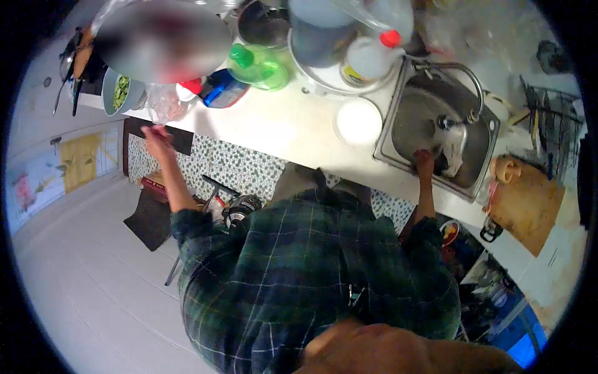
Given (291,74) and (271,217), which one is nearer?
(271,217)

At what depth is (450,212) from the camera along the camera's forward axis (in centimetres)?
61.1

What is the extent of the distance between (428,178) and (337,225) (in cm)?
40.4

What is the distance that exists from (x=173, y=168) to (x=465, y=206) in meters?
1.03

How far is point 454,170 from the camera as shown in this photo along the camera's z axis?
67.4 centimetres

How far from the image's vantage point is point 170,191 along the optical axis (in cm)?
37.9

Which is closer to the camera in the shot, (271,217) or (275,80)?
(271,217)

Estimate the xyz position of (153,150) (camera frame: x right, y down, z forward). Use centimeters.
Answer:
(-36.4, -7.8, 36.9)

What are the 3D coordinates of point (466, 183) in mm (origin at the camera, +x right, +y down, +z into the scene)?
(791, 8, 659)

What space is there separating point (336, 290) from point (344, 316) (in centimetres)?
3.9

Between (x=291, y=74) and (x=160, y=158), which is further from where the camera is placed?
(x=291, y=74)

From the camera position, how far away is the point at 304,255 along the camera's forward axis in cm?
25.5

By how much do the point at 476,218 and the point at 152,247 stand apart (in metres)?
1.86

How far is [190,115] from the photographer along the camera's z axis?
1.836 ft

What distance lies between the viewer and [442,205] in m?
0.61

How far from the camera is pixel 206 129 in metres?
0.58

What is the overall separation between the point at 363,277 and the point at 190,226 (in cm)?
37.0

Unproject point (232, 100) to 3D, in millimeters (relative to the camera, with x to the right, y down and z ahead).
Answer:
(-196, -236, 498)

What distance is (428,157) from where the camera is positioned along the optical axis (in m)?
0.52

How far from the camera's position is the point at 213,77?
38.5 cm

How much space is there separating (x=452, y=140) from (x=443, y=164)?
0.428 feet
